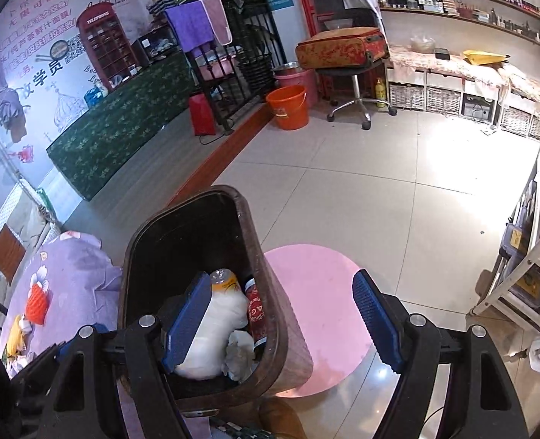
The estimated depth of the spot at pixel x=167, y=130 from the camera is 2160 millimetres.
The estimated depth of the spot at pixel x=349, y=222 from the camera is 923 millimetres.
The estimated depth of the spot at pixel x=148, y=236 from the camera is 349 millimetres.
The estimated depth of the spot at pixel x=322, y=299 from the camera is 478 millimetres.
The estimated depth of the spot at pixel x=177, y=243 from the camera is 387 millimetres.
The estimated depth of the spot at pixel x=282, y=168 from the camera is 1300 millimetres.
